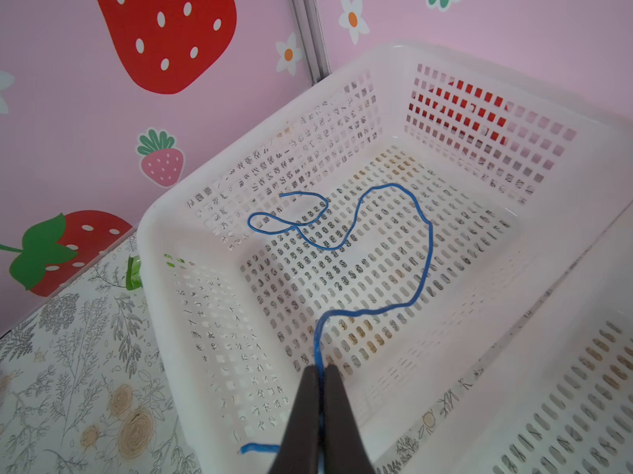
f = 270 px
What's the range from the camera to pixel (343, 320)? Answer in cm. 26.7
I'd like the distance from the camera to the white basket at pixel (307, 100). Answer in cm. 28.4
Are the camera and pixel (531, 279) separated by more than 30cm? Return a boolean. False
